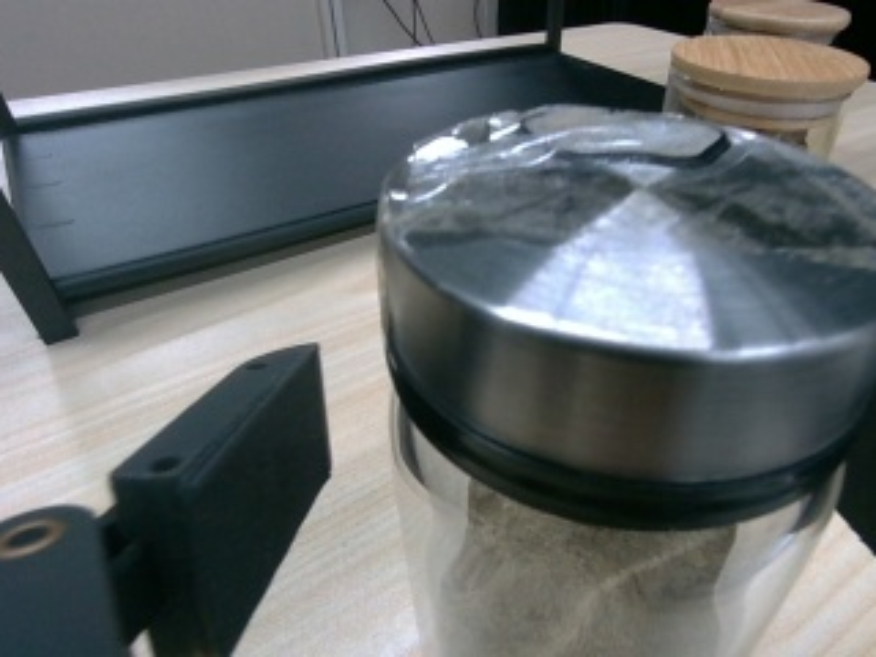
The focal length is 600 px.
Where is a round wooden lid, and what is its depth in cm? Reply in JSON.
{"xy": [767, 67], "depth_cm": 19.3}
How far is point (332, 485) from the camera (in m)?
0.15
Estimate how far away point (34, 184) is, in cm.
27.9
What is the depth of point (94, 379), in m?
0.18
